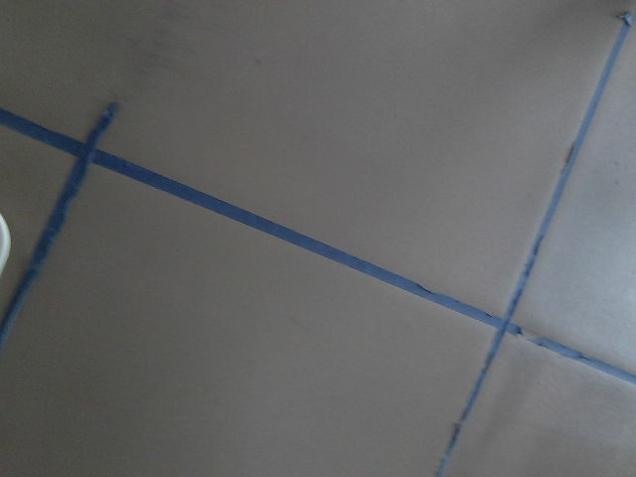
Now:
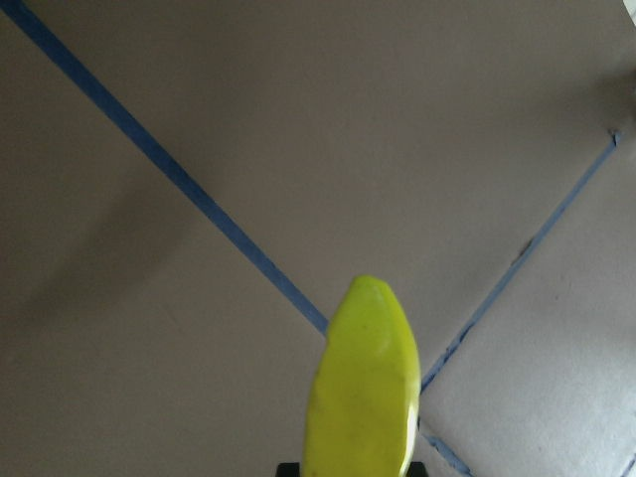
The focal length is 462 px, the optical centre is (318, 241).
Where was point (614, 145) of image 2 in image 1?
[628, 26]
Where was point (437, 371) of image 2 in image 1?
[524, 285]
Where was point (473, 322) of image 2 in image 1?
[542, 234]
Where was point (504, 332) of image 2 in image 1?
[575, 232]
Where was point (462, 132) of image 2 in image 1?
[475, 84]
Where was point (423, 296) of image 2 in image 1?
[489, 230]
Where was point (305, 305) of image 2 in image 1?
[394, 274]
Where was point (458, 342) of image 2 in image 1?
[534, 255]
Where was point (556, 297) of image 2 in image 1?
[616, 183]
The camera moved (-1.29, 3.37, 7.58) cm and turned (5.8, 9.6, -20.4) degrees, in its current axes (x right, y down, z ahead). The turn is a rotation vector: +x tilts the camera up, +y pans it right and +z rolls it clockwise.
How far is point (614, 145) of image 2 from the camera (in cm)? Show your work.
In image 1: (628, 26)
Lens distortion: small
Without the rotation = (628, 26) rotated by (-5.8, -9.6, 20.4) degrees = (560, 189)
Parallax in x = 560 - 614 = -54 px
Pixels from centre = 560 - 318 = 242 px
Depth = (focal length * move right - pixels from centre * move ahead) / parallax = (462 * (-1.29) - 242 * 7.58) / (-54) = (-595.98 - 1834.36) / (-54) = -2430.34 / (-54) = 45.0 cm
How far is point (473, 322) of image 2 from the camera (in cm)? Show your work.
In image 1: (542, 234)
Lens distortion: small
Without the rotation = (542, 234) rotated by (-5.8, -9.6, 20.4) degrees = (437, 341)
Parallax in x = 437 - 473 = -36 px
Pixels from centre = 437 - 318 = 119 px
Depth = (focal length * move right - pixels from centre * move ahead) / parallax = (462 * (-1.29) - 119 * 7.58) / (-36) = (-595.98 - 902.02) / (-36) = -1498 / (-36) = 41.6 cm
